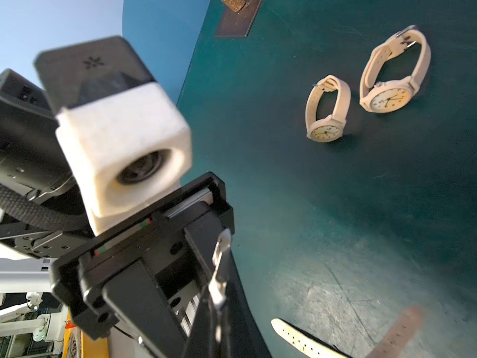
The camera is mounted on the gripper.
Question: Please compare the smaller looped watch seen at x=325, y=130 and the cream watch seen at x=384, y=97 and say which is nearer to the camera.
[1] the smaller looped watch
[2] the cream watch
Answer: [2] the cream watch

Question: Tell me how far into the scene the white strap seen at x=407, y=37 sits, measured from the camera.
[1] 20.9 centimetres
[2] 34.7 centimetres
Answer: [1] 20.9 centimetres

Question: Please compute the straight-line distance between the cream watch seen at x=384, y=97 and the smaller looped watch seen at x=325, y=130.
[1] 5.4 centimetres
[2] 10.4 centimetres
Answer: [1] 5.4 centimetres

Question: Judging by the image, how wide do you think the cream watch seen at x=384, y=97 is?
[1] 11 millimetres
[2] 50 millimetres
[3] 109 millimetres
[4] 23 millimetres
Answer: [2] 50 millimetres

